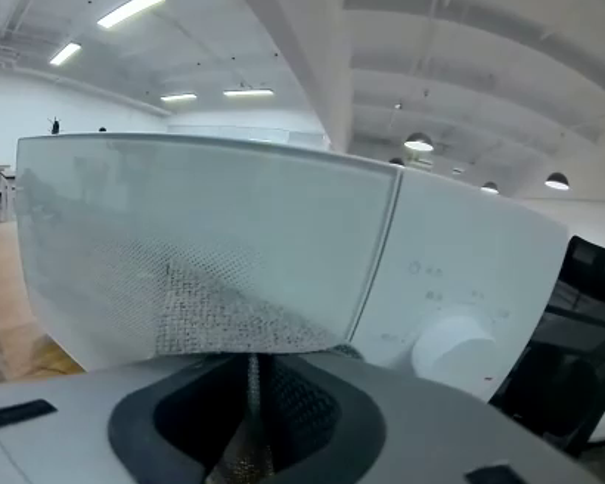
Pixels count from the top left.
Under 10 metres from the camera, the surface at x=185, y=86?

Yep

The surface at x=312, y=47 and the surface at x=77, y=96: which of them is farther from the lens?

The surface at x=77, y=96

State how much farther from the camera the surface at x=105, y=61 is than the surface at x=317, y=71.

About 0.98 metres

If I'm looking through this camera, how far away is the surface at x=143, y=83?

About 4.26 metres

Quick one: depth of the surface at x=419, y=95?

About 3.70 metres

